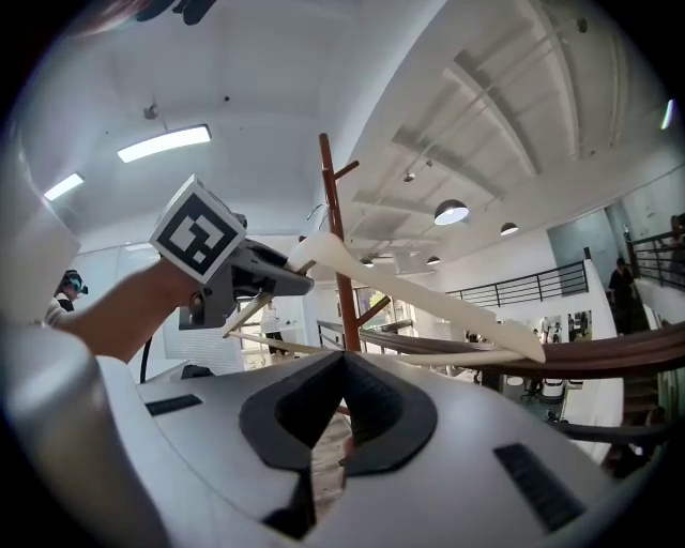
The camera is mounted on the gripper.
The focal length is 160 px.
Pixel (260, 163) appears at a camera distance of 8.1 feet.
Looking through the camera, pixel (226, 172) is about 7.8 feet away.
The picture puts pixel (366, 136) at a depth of 3.3 feet.
